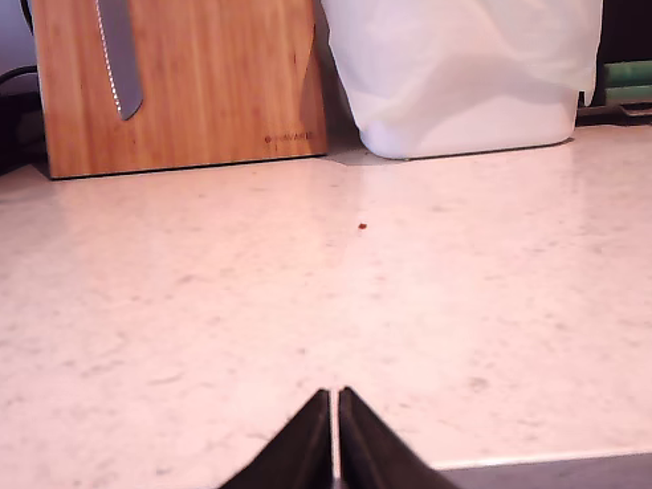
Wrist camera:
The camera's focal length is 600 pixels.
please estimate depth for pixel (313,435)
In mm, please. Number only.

105

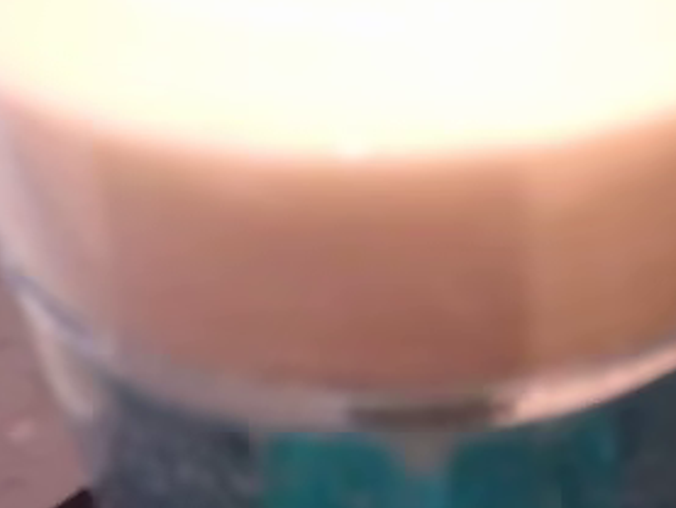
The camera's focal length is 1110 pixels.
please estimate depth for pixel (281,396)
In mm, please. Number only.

64

